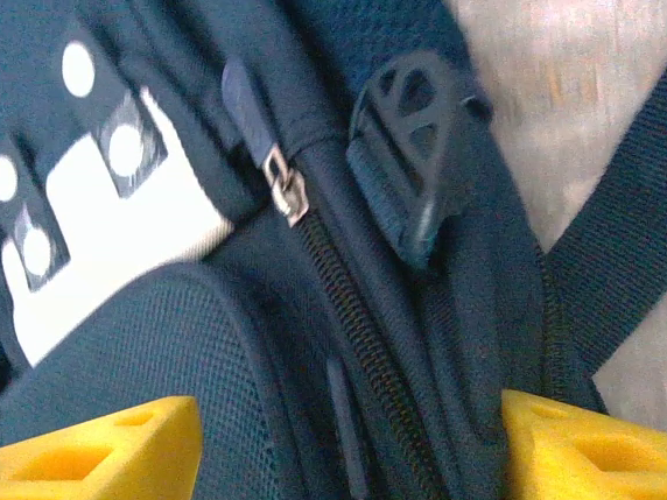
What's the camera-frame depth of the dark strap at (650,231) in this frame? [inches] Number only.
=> 3.8
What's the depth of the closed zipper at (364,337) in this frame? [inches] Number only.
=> 3.2
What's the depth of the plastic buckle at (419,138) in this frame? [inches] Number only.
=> 3.0
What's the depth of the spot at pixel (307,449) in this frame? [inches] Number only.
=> 3.6
